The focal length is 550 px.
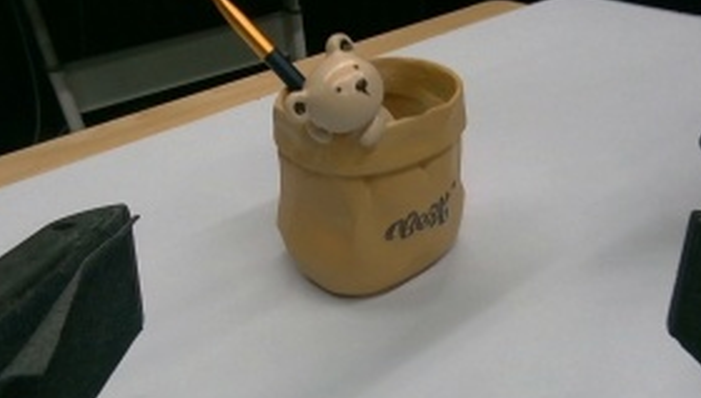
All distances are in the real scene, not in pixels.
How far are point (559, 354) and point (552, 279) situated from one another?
42mm

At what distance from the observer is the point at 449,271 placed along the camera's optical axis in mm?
242

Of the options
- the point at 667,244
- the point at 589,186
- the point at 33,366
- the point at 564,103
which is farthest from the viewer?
the point at 564,103

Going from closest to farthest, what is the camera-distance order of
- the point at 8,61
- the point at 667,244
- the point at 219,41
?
the point at 667,244
the point at 8,61
the point at 219,41

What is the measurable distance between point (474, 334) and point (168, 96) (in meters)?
1.654

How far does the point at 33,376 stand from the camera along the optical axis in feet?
0.198

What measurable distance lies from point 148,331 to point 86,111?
5.048 ft

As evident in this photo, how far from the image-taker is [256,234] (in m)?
0.276

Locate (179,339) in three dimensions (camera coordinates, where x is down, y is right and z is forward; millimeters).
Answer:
(57, -70, 220)

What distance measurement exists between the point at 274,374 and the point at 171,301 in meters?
0.066

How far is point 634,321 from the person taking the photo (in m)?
0.210

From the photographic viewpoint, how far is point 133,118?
45.6cm

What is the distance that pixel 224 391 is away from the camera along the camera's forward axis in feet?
0.645

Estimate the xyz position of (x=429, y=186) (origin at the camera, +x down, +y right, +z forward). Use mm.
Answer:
(-5, 31, 214)

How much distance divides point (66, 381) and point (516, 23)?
53.9cm

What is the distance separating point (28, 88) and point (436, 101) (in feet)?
5.355

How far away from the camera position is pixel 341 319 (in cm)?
22.3

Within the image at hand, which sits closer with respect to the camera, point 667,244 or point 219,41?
point 667,244

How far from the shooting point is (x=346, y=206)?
20.6 cm

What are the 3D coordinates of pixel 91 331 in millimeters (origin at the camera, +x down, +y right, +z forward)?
(18, -35, 73)

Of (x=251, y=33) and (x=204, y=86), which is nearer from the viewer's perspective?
(x=251, y=33)

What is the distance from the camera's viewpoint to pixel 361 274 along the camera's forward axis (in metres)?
0.220
